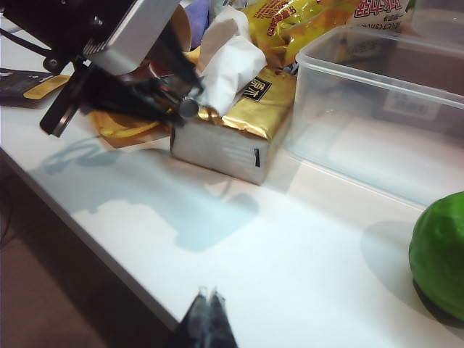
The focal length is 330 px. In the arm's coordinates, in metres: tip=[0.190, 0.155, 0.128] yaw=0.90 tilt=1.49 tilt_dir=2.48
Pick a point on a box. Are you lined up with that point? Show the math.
Box: at (379, 114)
Spot straight below the gripper: below the image
Offset right in the image: about 0.124 m
Offset up in the image: about 0.199 m
Image right, in the arm's axes = (cos(yaw), sin(yaw)) = (cos(0.90), sin(0.90)) = (0.622, 0.783)
Image up, in the arm's axes = (-sin(yaw), cos(yaw)) = (-0.783, 0.622)
Move = offset right * image right + offset up * image up = 0.124 * (0.622, 0.783) + 0.199 * (-0.783, 0.622) = (-0.079, 0.221) m
Goal = tip + move = (0.190, 0.155) + (-0.079, 0.221) = (0.111, 0.376) m
Length of the move = sqrt((-0.079)^2 + 0.221^2) = 0.235 m
Lined up (within 0.02 m)? 0.235 >= 0.02, so no
